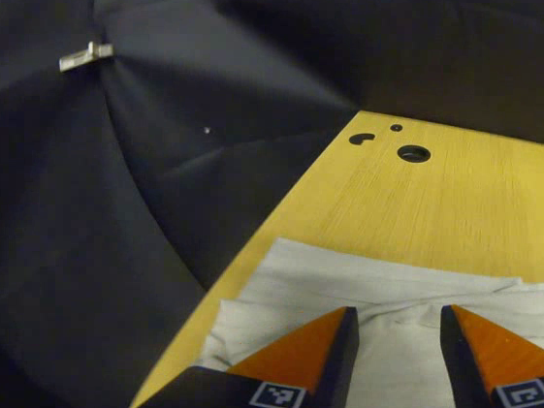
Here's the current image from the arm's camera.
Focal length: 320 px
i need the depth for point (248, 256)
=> 34.1 cm
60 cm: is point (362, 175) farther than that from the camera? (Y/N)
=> N
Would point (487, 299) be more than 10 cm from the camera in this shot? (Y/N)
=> Y
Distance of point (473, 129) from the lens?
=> 50.4 cm
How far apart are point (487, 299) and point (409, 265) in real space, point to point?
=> 9.1 cm
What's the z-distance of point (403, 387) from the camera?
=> 18.6 cm
